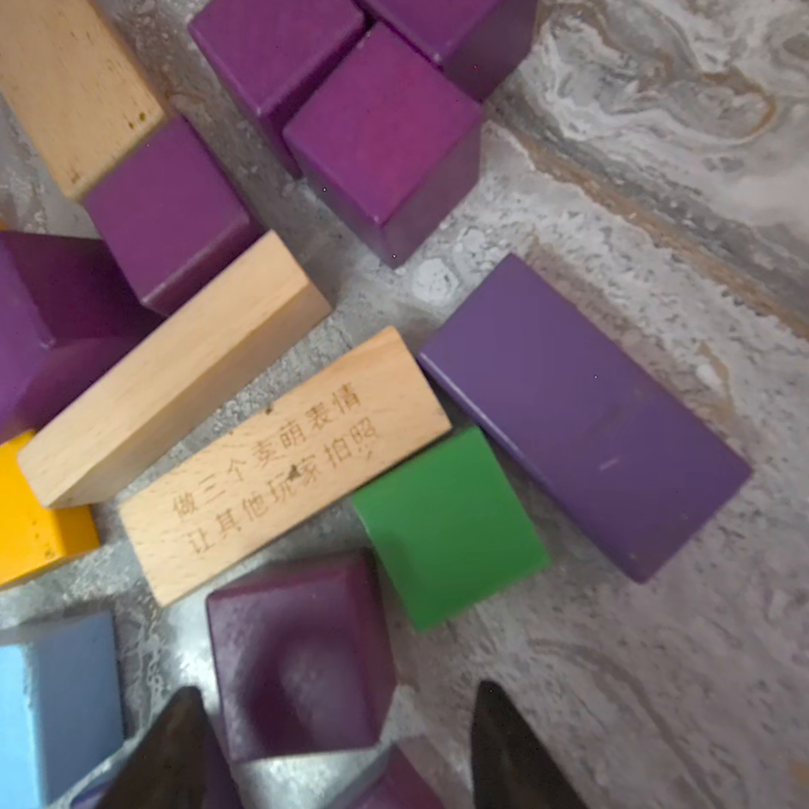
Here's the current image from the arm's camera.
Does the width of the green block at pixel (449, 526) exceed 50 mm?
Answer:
no
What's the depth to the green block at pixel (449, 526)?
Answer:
about 4.6 in
